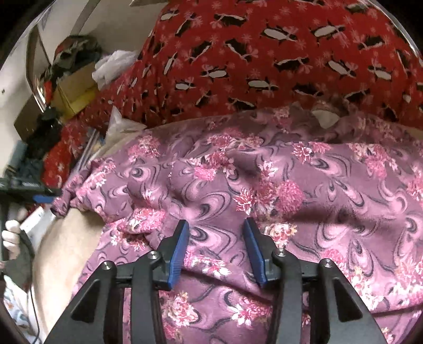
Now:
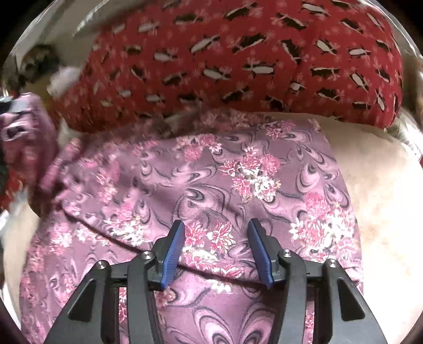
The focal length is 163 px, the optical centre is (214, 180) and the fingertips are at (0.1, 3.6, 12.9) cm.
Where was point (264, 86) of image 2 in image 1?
[382, 92]
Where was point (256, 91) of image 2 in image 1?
[375, 96]
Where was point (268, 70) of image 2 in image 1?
[387, 76]
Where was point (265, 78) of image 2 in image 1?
[384, 84]
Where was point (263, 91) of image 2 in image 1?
[381, 97]
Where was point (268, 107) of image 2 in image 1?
[382, 114]
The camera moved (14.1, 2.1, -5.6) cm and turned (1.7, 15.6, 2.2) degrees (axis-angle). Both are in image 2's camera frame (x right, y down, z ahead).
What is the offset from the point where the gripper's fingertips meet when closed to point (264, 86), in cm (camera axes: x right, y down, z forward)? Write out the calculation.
Match in image 1: (382, 92)
Lens distortion: too large to triangulate
Depth by eye ≈ 25.2 cm
Right of the camera ≈ 9.1 cm
Down from the camera ≈ -17.3 cm
Offset = (right, down, depth) - fingertips = (9.1, -17.3, 25.2) - (0.1, 3.6, 12.9) = (9.0, -20.9, 12.3) cm
Between the fingers? no
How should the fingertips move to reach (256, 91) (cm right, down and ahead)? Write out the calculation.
Match in image 1: (375, 96)
Lens distortion: too large to triangulate
Depth by eye ≈ 26.4 cm
Right of the camera ≈ 7.7 cm
Down from the camera ≈ -16.6 cm
Offset = (right, down, depth) - fingertips = (7.7, -16.6, 26.4) - (0.1, 3.6, 12.9) = (7.6, -20.2, 13.5) cm
Between the fingers? no
